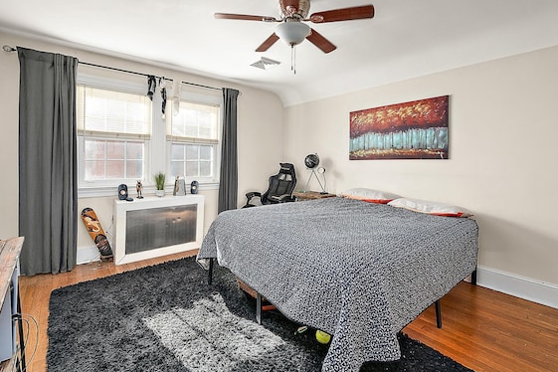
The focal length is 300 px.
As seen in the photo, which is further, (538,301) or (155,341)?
(538,301)

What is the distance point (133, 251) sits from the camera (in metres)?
3.61

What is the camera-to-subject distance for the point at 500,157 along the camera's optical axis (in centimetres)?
296

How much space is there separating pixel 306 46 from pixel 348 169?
187 cm

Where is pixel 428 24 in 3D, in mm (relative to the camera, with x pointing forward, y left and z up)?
(2667, -1329, 1436)

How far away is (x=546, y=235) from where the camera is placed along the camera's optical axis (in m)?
2.69

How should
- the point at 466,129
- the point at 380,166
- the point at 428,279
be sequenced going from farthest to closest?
the point at 380,166 > the point at 466,129 > the point at 428,279

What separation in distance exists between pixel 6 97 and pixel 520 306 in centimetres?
530

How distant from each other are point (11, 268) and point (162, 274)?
71.6 inches

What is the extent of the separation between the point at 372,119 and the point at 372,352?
324 cm

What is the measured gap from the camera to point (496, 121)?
9.78ft

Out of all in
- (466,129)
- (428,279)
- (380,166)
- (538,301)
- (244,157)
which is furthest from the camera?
(244,157)

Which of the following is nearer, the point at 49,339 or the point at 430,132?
the point at 49,339

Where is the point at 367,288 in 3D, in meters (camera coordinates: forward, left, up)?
(1.43, -0.43, -0.50)

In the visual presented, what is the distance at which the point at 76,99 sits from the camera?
3296 millimetres

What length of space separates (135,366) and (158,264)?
1836mm

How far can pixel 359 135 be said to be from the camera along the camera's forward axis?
4.19 metres

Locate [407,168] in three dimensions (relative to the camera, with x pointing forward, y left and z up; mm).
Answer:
(3703, -1607, 214)

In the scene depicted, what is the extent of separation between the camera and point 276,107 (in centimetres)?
535

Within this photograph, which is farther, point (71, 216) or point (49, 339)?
point (71, 216)

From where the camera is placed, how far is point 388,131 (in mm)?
3846

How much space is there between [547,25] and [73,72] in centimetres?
458

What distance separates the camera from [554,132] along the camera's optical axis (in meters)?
2.64
